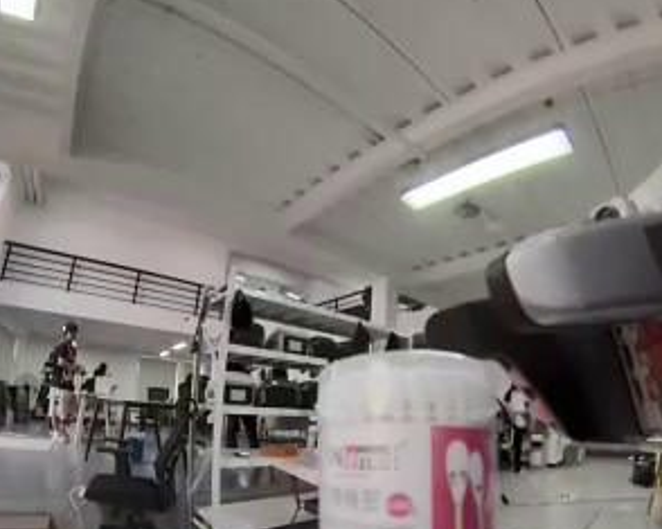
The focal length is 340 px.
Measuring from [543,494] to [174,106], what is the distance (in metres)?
5.241

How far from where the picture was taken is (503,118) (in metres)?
2.026

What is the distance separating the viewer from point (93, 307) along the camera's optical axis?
692.7 centimetres

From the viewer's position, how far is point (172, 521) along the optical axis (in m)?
2.100

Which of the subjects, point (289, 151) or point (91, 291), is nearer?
point (289, 151)

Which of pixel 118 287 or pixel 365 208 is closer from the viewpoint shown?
pixel 365 208

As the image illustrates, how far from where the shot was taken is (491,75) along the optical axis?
1.804m

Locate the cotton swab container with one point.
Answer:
(408, 505)

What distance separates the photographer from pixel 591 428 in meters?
0.111

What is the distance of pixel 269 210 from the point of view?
11.301ft

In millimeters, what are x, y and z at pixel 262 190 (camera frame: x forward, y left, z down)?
(3190, 615, -674)

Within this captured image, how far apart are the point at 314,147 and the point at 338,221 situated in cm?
106.6

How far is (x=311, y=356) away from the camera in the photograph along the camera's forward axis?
108.56 inches

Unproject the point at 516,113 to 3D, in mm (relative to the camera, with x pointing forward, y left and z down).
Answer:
(1963, -1097, -1016)

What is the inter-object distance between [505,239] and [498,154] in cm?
160.1

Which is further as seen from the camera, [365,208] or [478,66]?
[365,208]

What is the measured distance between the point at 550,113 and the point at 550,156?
0.391 metres

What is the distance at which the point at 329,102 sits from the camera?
2.219 metres
